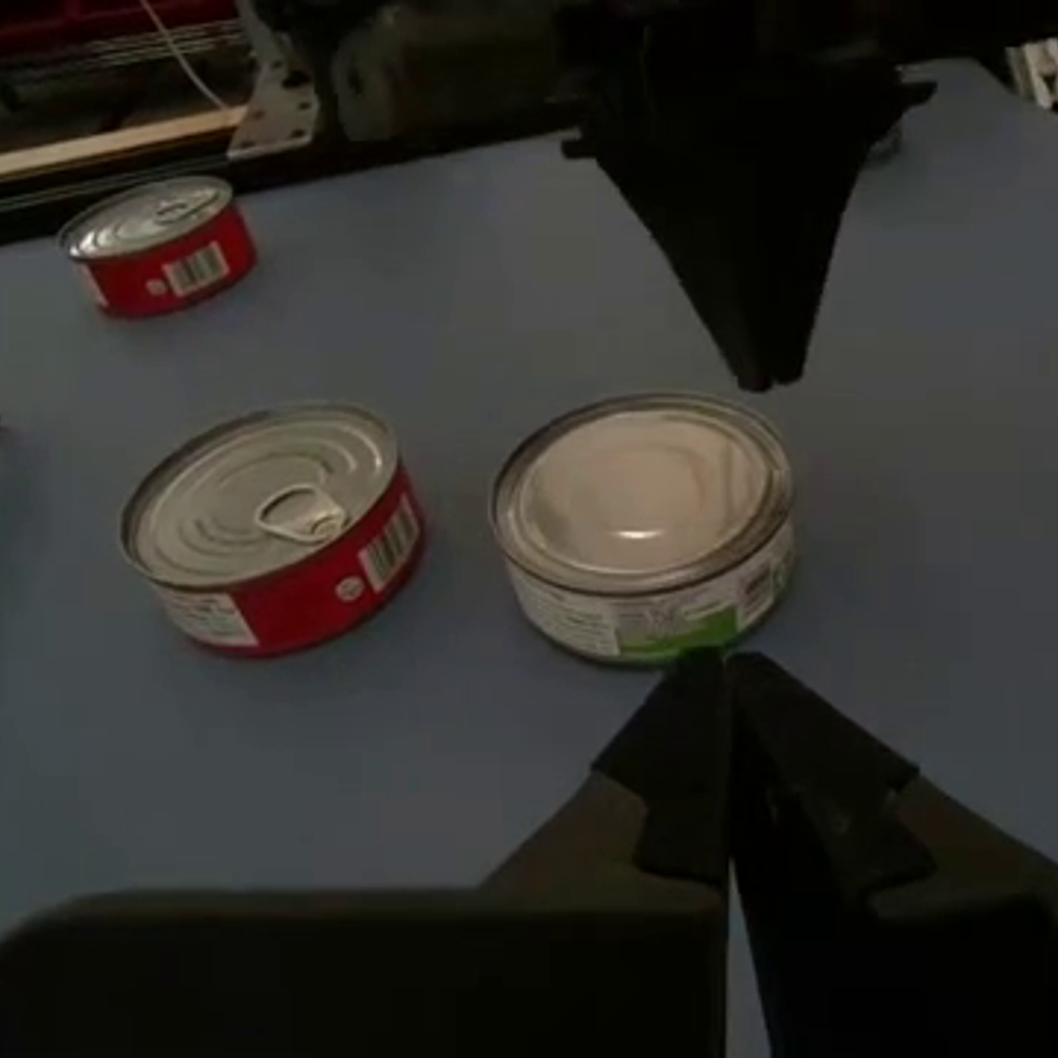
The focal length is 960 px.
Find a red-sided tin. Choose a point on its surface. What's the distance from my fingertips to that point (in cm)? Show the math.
Where the fingertips would meet: pixel (738, 703), depth: about 11.0 cm
Red-sided tin: pixel (274, 515), depth: about 29.1 cm
Forward = object depth - fingertip depth = 29.1 - 11.0 = 18.1 cm
Right of the fingertips: about -12.5 cm
Down from the fingertips: about -2.5 cm
Straight-line distance = sqrt(forward^2 + right^2 + down^2) = sqrt(18.1^2 + (-12.5)^2 + (-2.5)^2) = 22.1 cm
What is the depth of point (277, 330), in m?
0.436
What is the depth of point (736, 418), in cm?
27.5
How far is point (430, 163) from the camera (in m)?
0.558
